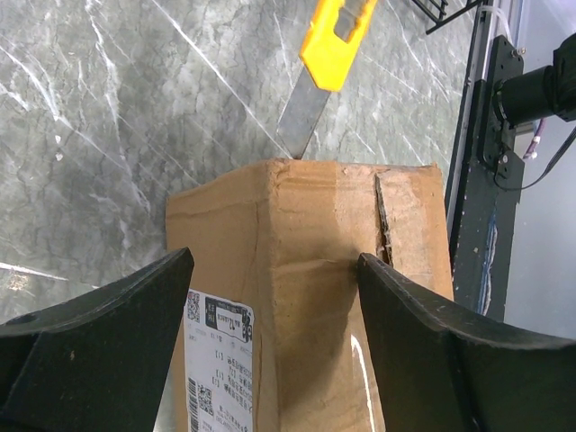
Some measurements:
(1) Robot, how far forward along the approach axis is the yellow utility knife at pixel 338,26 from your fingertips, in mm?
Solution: About 50mm, forward only.
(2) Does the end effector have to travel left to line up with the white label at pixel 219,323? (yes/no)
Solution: yes
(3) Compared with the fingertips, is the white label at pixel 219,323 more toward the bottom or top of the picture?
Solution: The white label at pixel 219,323 is nearer the bottom of the picture than the fingertips.
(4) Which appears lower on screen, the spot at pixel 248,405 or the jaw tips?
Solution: The spot at pixel 248,405 is lower in the photo.
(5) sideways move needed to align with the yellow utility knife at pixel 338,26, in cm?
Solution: Just about 2.4cm to the right.
